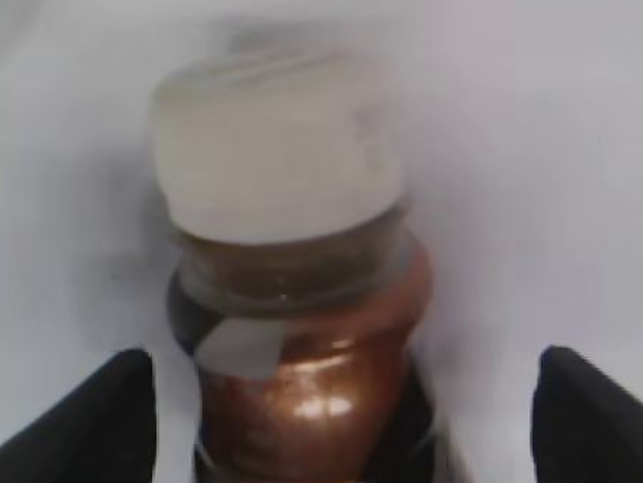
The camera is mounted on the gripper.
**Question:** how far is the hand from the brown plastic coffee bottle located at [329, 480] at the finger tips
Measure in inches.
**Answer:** 1.1 in

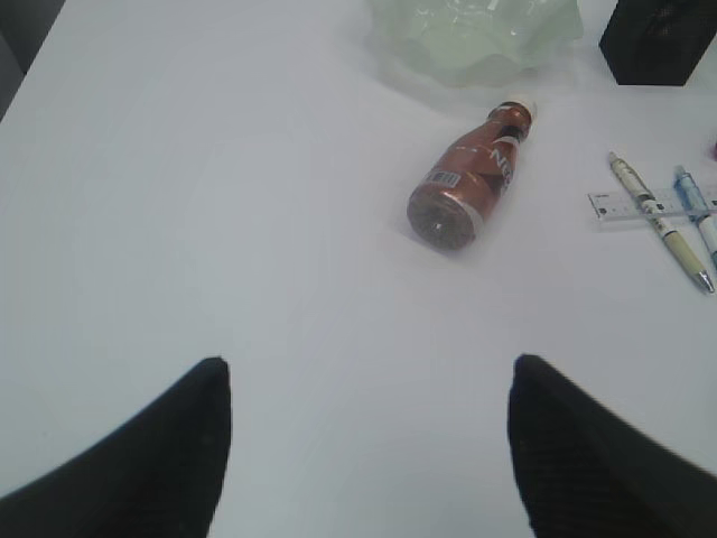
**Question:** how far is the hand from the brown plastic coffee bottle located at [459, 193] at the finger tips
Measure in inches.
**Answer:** 11.1 in

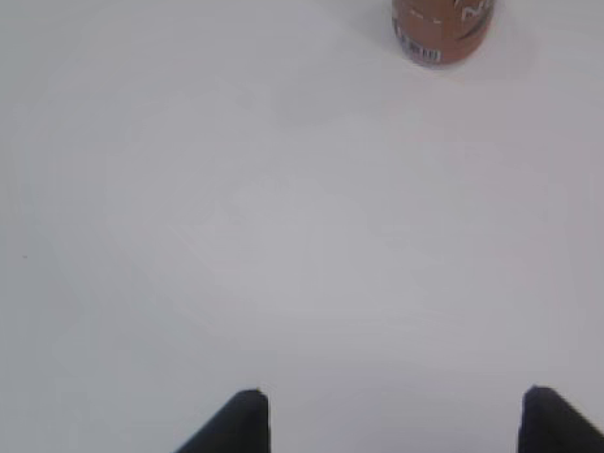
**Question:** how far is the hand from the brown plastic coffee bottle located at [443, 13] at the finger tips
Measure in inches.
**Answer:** 10.1 in

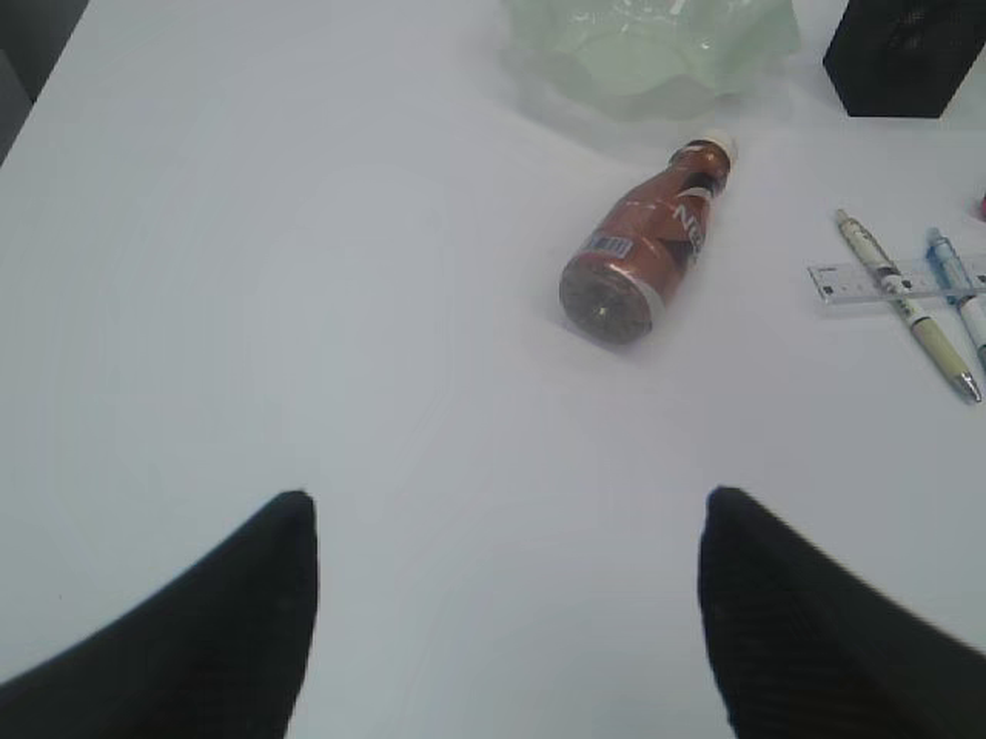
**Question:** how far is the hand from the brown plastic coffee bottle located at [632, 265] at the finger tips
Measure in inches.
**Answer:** 11.1 in

